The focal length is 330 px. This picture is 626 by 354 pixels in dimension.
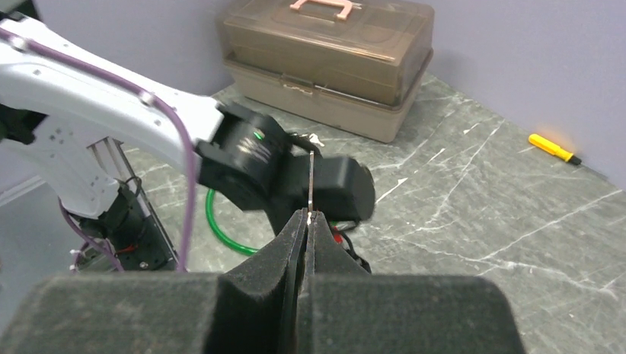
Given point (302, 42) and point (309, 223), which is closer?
point (309, 223)

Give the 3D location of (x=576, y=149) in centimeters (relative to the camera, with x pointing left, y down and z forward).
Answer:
(-50.9, -5.3, 61.9)

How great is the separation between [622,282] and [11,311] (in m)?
1.006

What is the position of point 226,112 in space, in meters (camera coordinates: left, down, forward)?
(0.078, -0.059, 0.301)

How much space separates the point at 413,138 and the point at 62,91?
0.607m

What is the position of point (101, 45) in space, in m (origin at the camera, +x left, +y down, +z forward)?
(0.427, -0.266, 0.672)

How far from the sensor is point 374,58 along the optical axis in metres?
0.558

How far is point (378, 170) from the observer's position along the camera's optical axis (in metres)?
0.669

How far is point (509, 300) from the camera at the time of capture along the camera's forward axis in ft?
1.652

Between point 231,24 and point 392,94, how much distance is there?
0.352 meters

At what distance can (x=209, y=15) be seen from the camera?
0.760 metres

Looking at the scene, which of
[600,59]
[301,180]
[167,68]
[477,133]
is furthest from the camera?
[167,68]

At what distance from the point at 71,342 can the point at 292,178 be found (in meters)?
0.286

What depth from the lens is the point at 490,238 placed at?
0.562 metres

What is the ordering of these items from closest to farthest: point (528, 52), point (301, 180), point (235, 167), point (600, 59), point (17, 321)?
point (17, 321) < point (235, 167) < point (301, 180) < point (600, 59) < point (528, 52)

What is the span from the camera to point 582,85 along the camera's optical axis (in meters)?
0.550

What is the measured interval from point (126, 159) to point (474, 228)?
0.745 metres

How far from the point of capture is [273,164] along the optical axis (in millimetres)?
309

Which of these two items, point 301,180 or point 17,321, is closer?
point 17,321

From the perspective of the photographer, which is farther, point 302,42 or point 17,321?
point 302,42

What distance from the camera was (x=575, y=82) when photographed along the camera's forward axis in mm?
555

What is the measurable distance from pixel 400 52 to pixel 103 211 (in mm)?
542

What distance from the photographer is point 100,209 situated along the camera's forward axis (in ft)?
1.658
